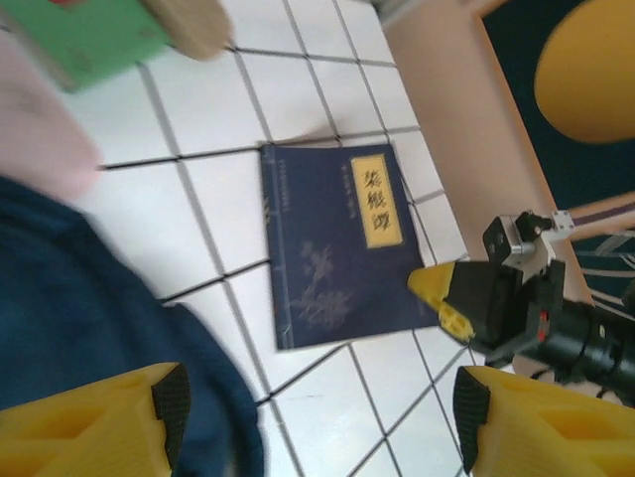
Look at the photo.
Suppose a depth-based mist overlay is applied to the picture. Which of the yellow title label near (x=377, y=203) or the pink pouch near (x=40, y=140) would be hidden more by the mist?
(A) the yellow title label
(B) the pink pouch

A

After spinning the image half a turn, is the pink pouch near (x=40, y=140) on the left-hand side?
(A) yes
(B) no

B

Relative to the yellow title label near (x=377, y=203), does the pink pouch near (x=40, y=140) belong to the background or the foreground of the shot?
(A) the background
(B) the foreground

B

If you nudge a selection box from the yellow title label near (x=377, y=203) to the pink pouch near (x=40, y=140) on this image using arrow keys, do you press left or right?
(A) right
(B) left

B

